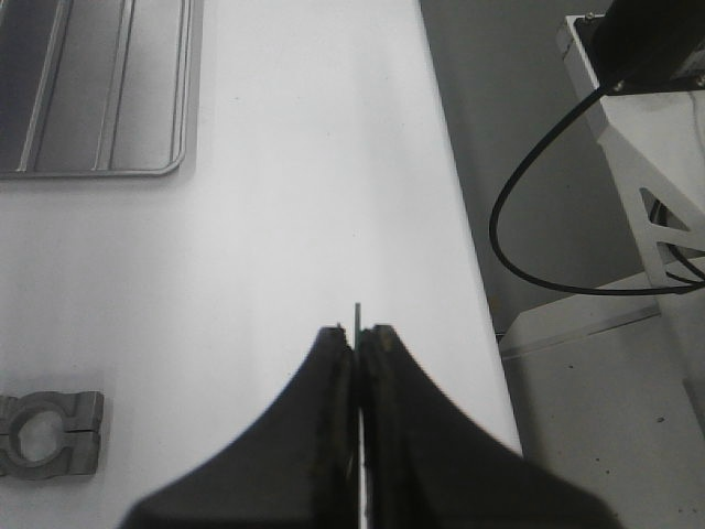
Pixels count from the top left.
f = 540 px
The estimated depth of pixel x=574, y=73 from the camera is 42.6 centimeters.
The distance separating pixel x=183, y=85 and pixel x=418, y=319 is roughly 22.8 centimeters.
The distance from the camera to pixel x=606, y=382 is 64.7 centimeters.
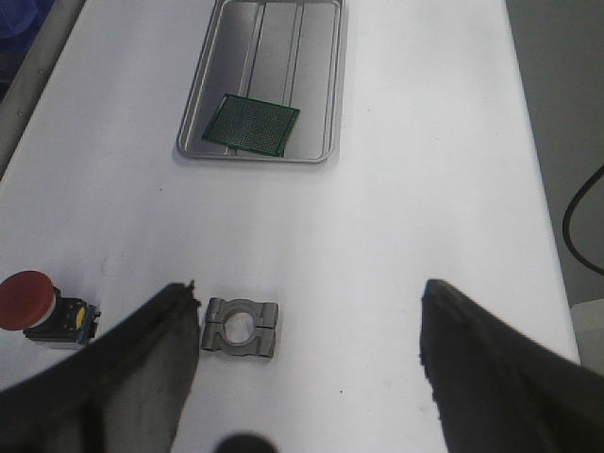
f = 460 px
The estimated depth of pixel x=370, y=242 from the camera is 37.9 centimeters.
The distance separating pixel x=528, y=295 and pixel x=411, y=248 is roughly 9.1 centimeters.
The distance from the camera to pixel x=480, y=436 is 8.7 centimeters.
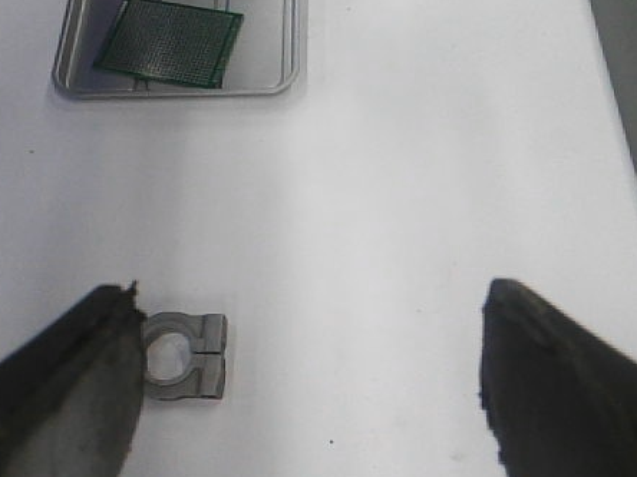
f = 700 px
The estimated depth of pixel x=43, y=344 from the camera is 9.4 centimeters.
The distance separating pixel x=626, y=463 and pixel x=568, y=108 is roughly 35.2 centimeters.
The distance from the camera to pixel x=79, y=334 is 9.7 centimeters.
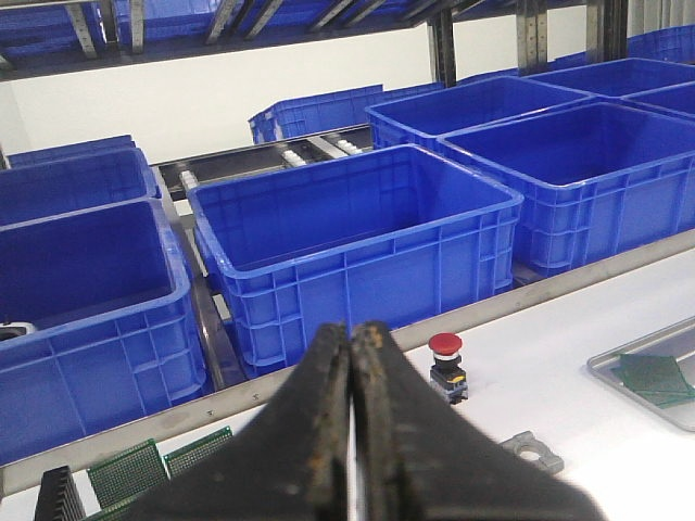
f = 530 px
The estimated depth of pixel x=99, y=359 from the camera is 57.2 centimeters.
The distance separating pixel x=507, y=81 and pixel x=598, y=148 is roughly 33.4 centimeters.
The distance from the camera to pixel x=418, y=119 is 133.5 centimeters.
